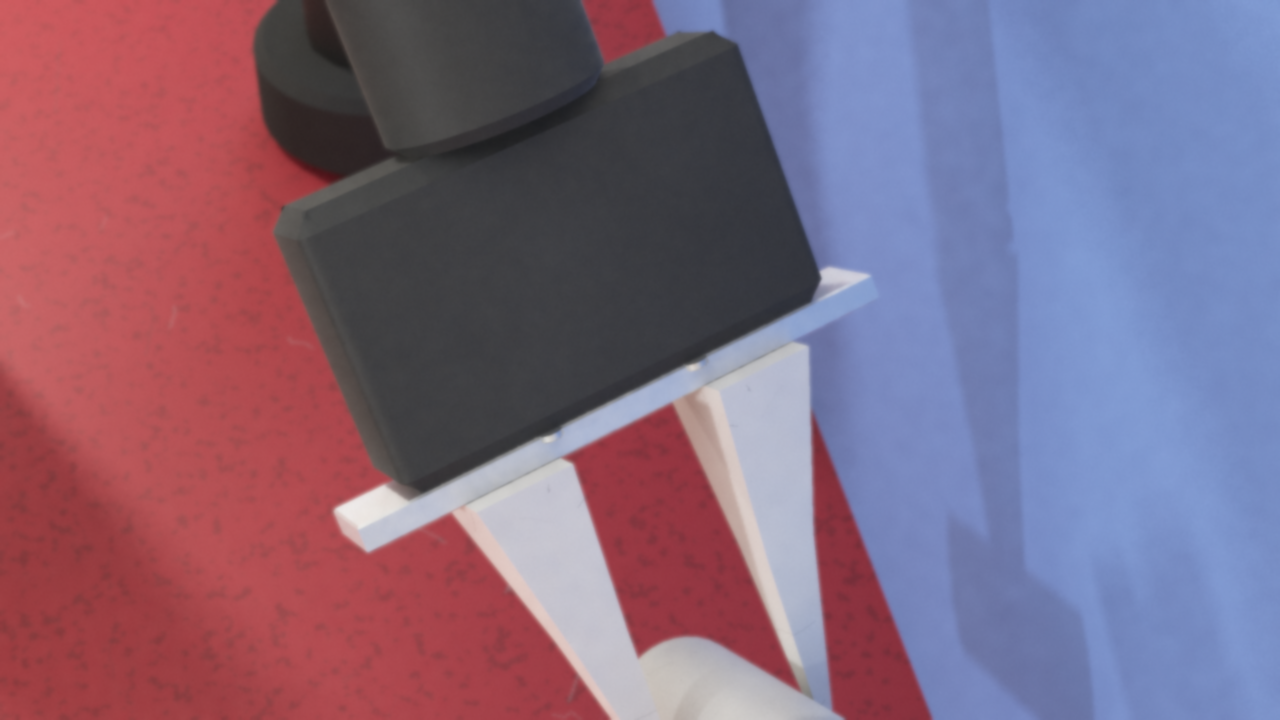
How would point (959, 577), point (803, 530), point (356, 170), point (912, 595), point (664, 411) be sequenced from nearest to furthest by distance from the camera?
point (803, 530) → point (959, 577) → point (912, 595) → point (664, 411) → point (356, 170)

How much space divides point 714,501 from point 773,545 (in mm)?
203

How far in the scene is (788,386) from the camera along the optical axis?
1.496 feet

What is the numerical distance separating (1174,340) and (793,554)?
0.100 m

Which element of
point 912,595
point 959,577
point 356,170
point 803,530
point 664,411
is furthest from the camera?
point 356,170

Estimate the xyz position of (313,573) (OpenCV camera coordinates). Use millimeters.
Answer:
(-95, 62, 649)

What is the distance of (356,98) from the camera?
758 mm

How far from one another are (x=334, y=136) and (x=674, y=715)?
0.344 m

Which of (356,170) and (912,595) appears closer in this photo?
(912,595)

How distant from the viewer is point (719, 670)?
0.486 metres

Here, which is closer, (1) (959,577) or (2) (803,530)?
(2) (803,530)

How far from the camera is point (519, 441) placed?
0.441 meters

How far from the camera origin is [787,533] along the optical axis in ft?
1.536

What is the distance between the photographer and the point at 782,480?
46.3 cm

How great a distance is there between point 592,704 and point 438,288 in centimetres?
21.8

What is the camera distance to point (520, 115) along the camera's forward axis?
419 mm

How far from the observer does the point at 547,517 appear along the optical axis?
0.440 meters

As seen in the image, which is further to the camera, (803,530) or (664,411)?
(664,411)

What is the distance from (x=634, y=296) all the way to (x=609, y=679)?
80 millimetres

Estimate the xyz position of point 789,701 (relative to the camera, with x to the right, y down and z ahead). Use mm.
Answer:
(31, 71, 461)

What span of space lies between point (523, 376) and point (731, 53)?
0.253ft

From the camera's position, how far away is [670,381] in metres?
0.451

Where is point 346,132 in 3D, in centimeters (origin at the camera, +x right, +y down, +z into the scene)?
(-10.1, -7.8, 76.4)
